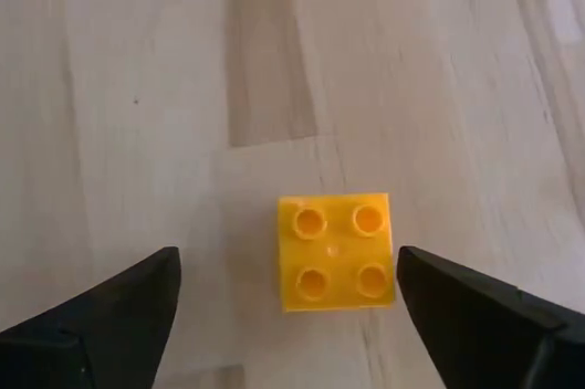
1.7cm wide hole, the yellow four-stud brick at 334,253 pass or not
a) Yes b) No

b

i need the depth for the yellow four-stud brick at 334,253
a) 9.8cm b) 6.4cm

a

